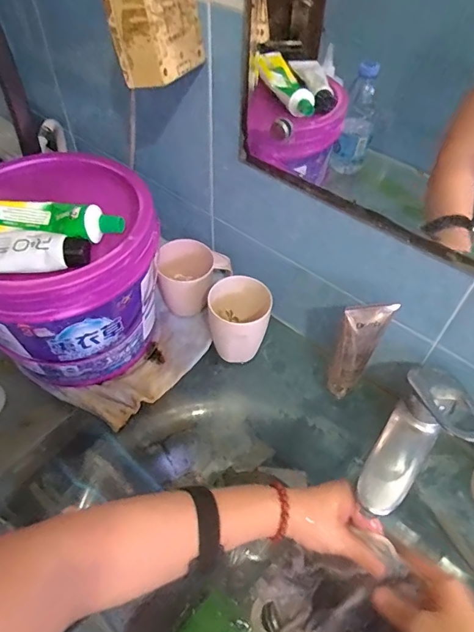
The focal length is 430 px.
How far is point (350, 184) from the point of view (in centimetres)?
92.3

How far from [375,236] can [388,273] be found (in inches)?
1.73

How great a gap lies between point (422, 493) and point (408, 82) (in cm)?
181.0

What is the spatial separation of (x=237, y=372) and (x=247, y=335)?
0.279 feet

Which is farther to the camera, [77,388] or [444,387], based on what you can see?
[77,388]

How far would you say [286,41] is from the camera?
47.94 inches

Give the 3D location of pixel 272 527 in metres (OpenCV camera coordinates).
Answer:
(0.033, 0.201, 0.413)

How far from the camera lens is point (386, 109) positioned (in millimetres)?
1877

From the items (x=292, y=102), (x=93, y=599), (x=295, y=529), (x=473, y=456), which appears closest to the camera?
(x=93, y=599)

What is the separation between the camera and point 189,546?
1.237 ft

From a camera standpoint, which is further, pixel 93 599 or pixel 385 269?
pixel 385 269

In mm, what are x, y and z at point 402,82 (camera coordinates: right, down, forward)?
(689, -971, 1810)

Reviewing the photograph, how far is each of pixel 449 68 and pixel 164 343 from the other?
1.766m

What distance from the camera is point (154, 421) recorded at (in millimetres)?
555

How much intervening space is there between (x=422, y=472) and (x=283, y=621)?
0.253 metres

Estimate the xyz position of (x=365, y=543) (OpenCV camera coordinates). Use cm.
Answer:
(12.6, 22.3, 42.6)

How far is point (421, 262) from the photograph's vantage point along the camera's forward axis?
0.424 metres

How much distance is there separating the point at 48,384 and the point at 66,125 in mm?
502

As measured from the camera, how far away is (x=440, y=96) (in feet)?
5.771

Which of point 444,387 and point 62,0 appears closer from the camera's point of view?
point 444,387

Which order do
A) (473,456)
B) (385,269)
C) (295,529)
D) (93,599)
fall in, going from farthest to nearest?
(473,456), (385,269), (295,529), (93,599)

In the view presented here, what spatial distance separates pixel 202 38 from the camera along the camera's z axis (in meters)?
0.441

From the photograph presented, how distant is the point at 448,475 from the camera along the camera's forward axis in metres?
0.510
